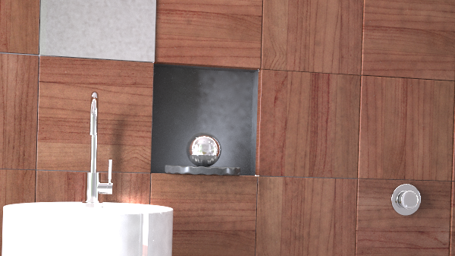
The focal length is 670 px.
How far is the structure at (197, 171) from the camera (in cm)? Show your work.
Edges: (164, 169), (240, 171)
Physical span ≈ 22.4 cm
Span in the image = √((240 − 164)² + (171 − 169)²) = 76 px
Distance from the camera = focal length × physical span ÷ span in the image = 670 × 22.4 ÷ 76 = 197.5 cm
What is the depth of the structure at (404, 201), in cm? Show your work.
Edges: (406, 183), (406, 215)
Physical span ≈ 9.9 cm
Span in the image = 215 − 183 = 32 px
Distance from the camera = focal length × physical span ÷ span in the image = 670 × 9.9 ÷ 32 = 207.3 cm
